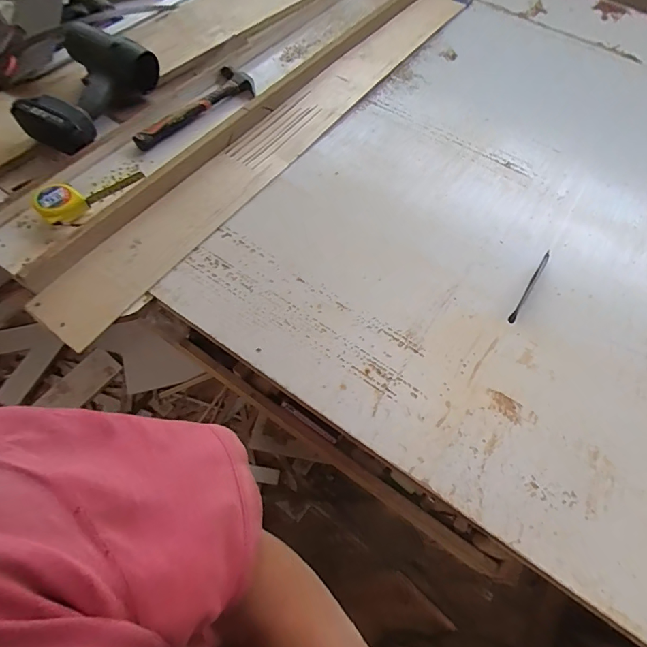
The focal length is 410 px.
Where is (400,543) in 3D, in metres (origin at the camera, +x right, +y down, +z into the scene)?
(0.214, 0.606, 1.138)

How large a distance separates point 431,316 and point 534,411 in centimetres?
20.3

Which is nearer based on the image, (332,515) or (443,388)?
(443,388)

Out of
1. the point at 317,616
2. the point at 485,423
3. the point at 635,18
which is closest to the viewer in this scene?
the point at 317,616

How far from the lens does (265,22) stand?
992 millimetres

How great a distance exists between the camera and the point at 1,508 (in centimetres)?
16.6

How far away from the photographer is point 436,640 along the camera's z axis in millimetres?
1100

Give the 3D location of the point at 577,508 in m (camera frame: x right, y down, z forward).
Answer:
(0.328, 0.238, 0.514)

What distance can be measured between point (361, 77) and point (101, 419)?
2.975ft

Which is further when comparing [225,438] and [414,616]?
[414,616]

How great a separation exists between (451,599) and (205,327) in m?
1.025

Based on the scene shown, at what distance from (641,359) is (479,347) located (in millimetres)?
256

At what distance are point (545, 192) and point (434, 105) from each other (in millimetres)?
320

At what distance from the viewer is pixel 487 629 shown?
107.8 centimetres

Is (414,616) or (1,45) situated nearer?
(1,45)

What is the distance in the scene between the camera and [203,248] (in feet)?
2.309

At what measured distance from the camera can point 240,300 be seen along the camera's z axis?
0.661 meters

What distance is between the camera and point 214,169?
779 millimetres

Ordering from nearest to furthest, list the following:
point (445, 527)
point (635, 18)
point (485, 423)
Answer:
1. point (485, 423)
2. point (445, 527)
3. point (635, 18)

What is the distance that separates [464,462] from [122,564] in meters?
0.449

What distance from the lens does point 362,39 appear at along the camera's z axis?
0.984 meters

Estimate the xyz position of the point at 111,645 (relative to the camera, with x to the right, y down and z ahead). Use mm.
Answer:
(-86, 132, 180)

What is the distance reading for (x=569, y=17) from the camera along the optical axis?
1110mm
